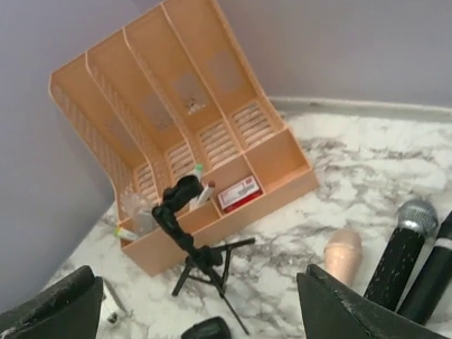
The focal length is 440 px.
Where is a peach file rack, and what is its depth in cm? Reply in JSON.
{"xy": [163, 99], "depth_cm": 81.0}
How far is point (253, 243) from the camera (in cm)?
69.7
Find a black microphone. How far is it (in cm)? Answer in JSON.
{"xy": [208, 335], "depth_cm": 58.5}
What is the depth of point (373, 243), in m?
0.602
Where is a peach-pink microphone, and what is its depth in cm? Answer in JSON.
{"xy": [342, 251], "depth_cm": 56.5}
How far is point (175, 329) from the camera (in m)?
0.666
